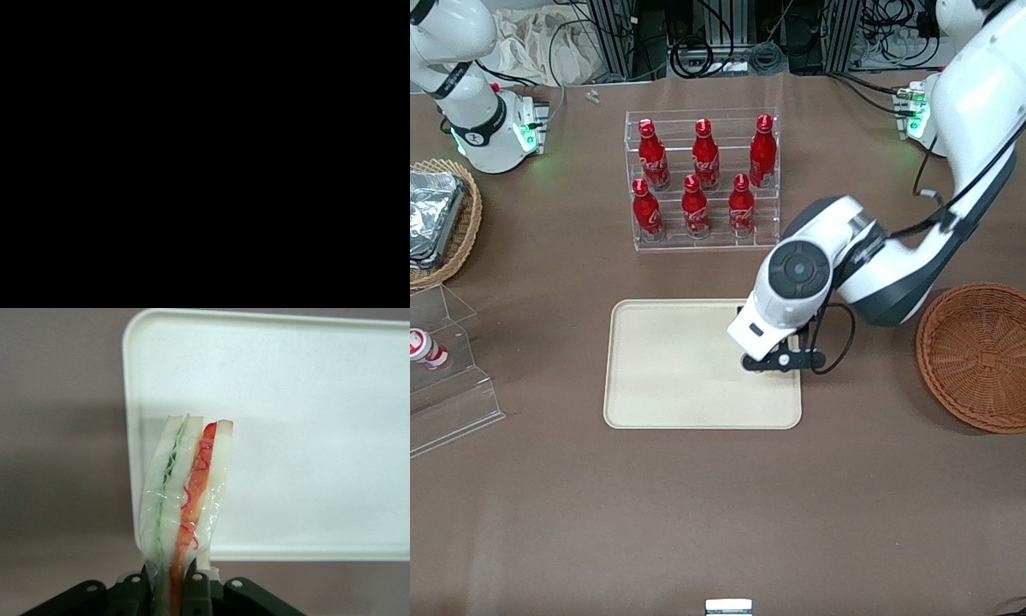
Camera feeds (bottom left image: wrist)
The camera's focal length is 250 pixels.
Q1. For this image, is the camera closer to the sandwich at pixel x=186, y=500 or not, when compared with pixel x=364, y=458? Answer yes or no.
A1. Yes.

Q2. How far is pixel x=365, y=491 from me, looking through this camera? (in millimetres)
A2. Roughly 293 mm.

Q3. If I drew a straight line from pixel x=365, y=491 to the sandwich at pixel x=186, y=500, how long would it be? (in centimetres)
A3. Roughly 26.0 cm.

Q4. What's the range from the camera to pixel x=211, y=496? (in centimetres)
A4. Roughly 13.0 cm.

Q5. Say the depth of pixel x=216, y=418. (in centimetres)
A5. Roughly 26.0 cm.

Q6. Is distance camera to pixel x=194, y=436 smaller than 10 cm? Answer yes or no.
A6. No.

